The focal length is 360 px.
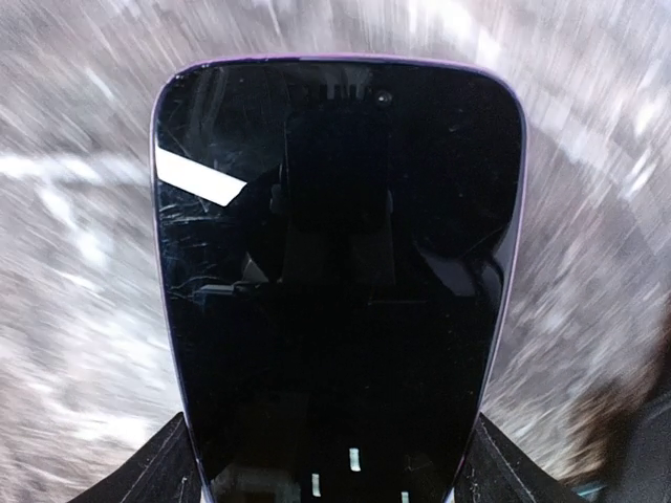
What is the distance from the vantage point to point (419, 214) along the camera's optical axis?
2.47 inches

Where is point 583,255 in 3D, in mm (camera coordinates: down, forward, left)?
(1, 135, -118)

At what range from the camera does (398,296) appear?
0.219 ft

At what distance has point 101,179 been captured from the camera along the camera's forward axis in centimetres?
12.3

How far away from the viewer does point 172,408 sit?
0.122 m

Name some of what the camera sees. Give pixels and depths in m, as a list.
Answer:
- phone [336,272]: 0.066 m

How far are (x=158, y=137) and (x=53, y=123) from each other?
0.115 metres

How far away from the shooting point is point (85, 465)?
118 mm

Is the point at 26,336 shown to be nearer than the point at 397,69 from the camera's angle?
No

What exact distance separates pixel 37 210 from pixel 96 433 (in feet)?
0.327

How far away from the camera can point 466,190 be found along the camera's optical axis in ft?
0.202

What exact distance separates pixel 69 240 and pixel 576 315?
0.221 metres

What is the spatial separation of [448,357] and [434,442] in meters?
0.025

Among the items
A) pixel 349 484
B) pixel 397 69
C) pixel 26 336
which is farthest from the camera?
pixel 26 336

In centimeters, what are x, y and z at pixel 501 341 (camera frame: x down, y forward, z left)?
(3.6, 13.1, -7.1)

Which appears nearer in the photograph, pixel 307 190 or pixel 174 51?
pixel 307 190

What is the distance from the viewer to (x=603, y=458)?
0.134 meters

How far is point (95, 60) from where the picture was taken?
124mm
